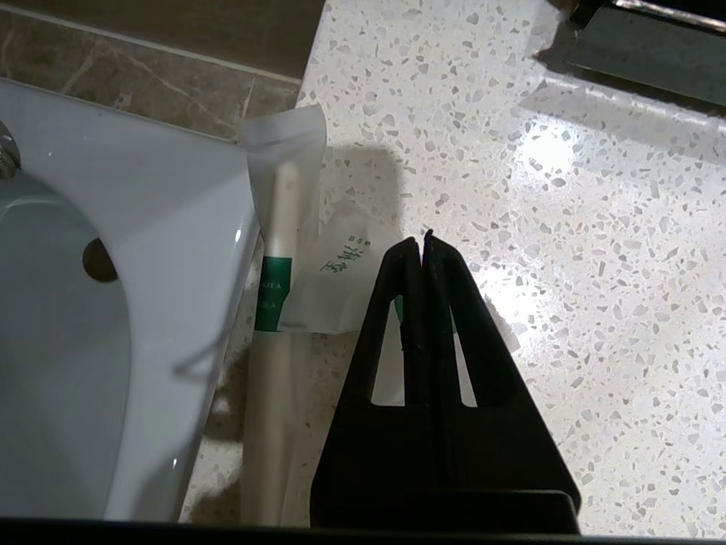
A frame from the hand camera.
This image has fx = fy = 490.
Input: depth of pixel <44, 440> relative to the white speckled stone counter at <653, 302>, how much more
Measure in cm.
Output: Pixel <44, 440> is more remote from the camera than the white speckled stone counter at <653, 302> by 69.1 cm.
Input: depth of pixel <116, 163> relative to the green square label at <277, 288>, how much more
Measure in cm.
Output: Pixel <116, 163> is more remote from the camera than the green square label at <277, 288> by 28.1 cm.
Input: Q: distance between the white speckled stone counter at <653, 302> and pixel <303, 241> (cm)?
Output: The segment joining the white speckled stone counter at <653, 302> and pixel <303, 241> has a length of 14.4 cm.
